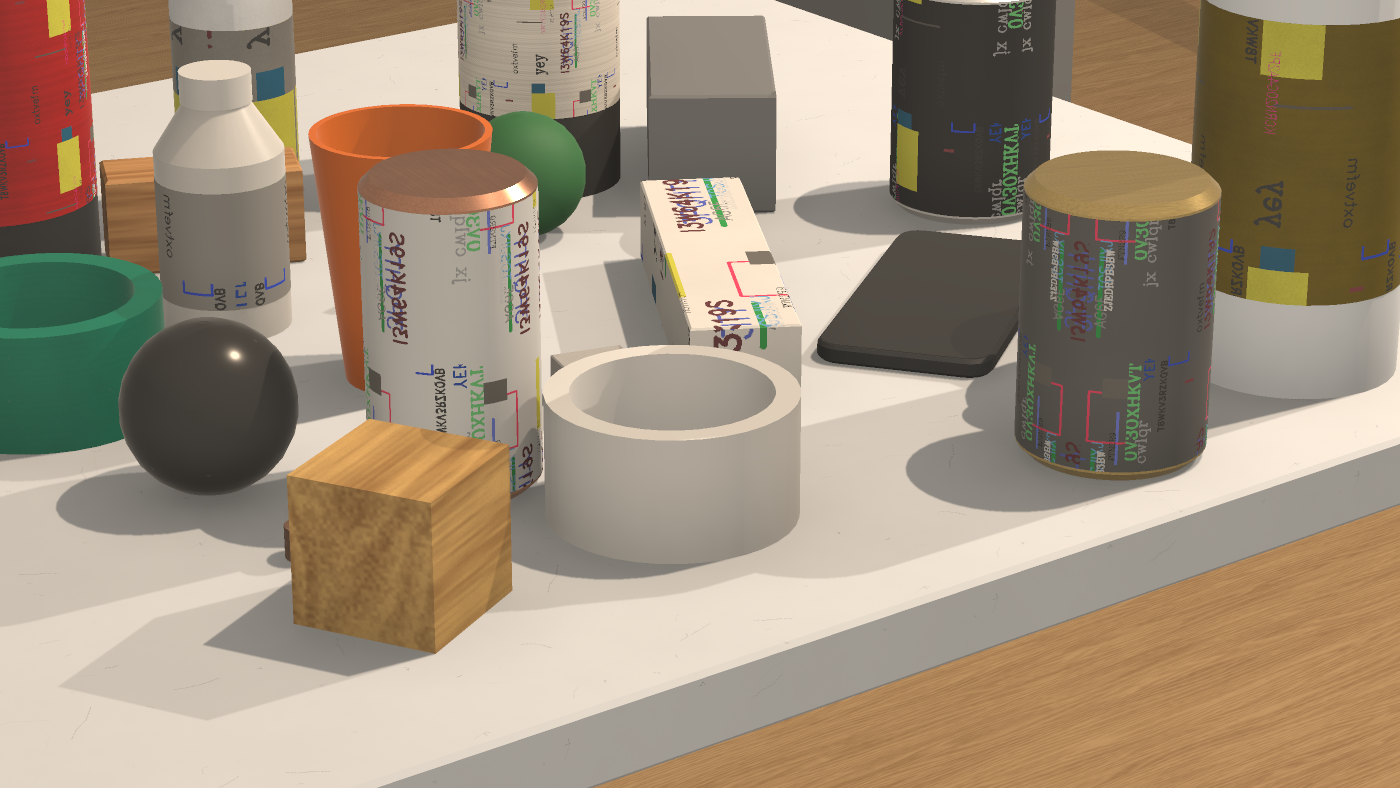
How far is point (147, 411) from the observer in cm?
126.6

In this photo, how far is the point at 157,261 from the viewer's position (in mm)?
1525

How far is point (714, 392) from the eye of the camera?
4.284 ft

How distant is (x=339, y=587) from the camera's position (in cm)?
118.3

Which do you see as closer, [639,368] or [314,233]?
[639,368]

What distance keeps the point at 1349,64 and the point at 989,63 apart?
25.0 centimetres

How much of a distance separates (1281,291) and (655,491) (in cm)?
29.4

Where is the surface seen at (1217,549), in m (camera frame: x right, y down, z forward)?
(0.195, 0.059, 1.304)

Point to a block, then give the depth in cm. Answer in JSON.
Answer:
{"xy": [712, 102], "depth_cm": 158.4}

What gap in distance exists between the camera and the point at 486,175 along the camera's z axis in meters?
1.266

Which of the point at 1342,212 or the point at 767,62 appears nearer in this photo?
the point at 1342,212

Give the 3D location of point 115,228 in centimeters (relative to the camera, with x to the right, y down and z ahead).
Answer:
(-25.5, -7.2, 151.5)

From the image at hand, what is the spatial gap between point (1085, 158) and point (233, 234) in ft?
1.169

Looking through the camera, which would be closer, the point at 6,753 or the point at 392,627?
the point at 6,753

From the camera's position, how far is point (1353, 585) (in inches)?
111.21

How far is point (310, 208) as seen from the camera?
1610 mm

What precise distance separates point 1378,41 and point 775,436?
296 millimetres

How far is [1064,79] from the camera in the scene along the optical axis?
316.6 centimetres
